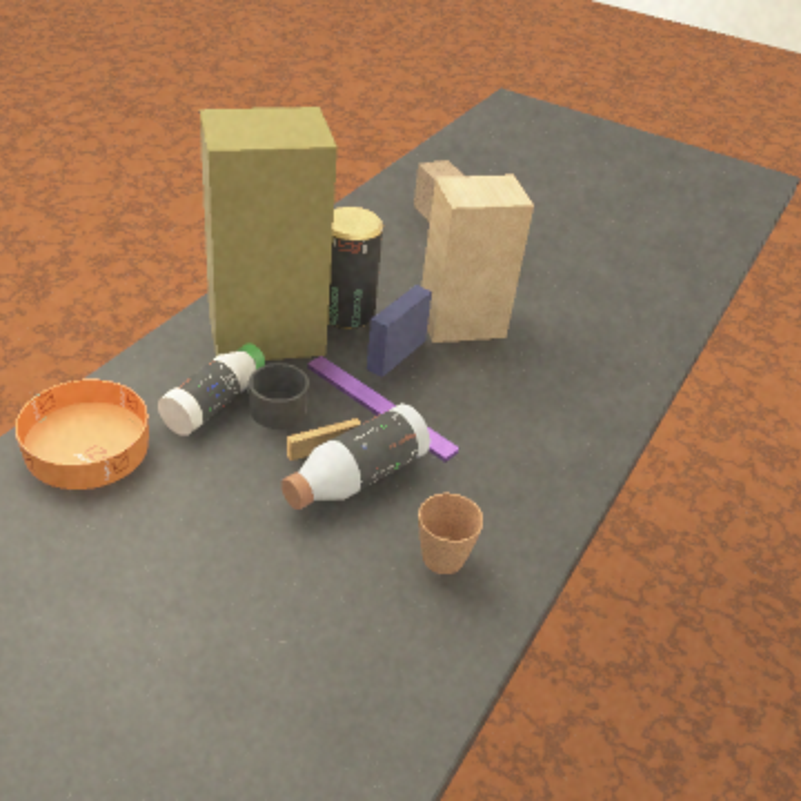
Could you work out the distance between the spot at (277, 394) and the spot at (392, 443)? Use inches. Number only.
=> 6.4
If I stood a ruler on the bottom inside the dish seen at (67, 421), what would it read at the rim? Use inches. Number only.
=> 1.1
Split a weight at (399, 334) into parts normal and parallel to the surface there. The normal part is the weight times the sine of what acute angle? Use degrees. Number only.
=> 1
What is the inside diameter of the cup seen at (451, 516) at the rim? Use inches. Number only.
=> 2.0
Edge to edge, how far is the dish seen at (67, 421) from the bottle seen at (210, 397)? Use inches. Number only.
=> 0.5
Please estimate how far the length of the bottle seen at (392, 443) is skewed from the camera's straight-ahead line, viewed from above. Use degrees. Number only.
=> 43
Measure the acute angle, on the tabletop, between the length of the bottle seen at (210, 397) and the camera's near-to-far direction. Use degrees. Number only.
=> 27
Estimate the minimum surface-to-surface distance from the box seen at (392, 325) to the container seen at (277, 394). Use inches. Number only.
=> 3.4
